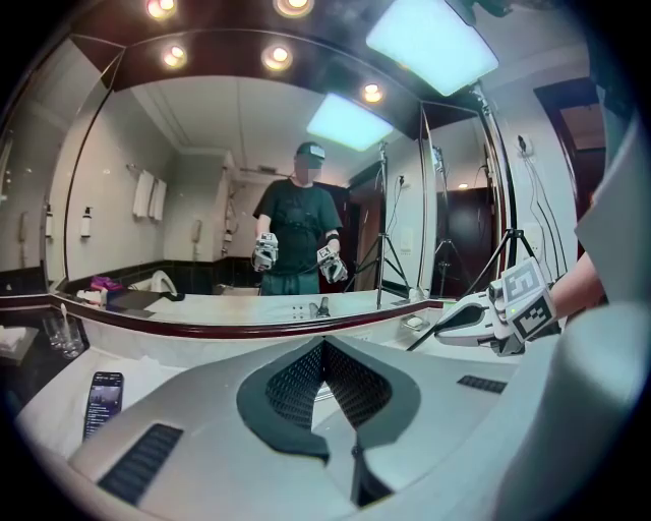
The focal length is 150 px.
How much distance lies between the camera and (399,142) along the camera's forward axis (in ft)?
3.436

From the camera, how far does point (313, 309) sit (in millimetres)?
569

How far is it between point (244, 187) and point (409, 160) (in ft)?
7.226

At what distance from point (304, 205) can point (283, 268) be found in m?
0.430

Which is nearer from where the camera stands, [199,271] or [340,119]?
[340,119]

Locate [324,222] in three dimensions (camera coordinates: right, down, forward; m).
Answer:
(0.008, -0.247, 1.010)

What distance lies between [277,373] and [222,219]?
2.227 meters

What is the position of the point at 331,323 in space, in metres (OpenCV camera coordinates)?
(0.020, 0.171, 0.391)

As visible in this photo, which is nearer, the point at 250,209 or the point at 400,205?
the point at 400,205

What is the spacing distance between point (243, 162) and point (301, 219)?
1564 millimetres

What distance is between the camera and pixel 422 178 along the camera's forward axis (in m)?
0.901

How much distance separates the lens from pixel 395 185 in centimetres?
112.2

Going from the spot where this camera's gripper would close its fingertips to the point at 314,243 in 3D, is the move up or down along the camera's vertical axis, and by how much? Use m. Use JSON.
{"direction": "up", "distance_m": 0.156}

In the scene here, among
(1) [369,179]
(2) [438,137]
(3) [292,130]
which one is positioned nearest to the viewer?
(2) [438,137]

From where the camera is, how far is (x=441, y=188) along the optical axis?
0.796m

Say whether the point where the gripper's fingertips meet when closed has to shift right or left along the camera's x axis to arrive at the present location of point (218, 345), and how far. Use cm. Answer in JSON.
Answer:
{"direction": "left", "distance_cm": 25.4}

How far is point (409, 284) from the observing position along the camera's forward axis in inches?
39.77

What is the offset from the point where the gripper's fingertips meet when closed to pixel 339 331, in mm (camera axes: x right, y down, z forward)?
(35, 148, 293)

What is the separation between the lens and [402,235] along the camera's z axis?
108.2cm

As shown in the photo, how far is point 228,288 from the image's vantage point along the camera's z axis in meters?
2.108

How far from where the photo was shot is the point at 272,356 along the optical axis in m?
0.078

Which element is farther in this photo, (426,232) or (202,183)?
(202,183)

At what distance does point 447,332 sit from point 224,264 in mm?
2421

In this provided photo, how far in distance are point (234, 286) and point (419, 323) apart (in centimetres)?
248.7

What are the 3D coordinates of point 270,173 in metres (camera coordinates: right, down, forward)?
(-0.783, -1.252, 2.003)

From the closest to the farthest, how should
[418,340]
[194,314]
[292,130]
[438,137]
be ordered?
[418,340], [194,314], [438,137], [292,130]

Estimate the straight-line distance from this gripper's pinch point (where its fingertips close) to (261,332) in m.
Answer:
0.288
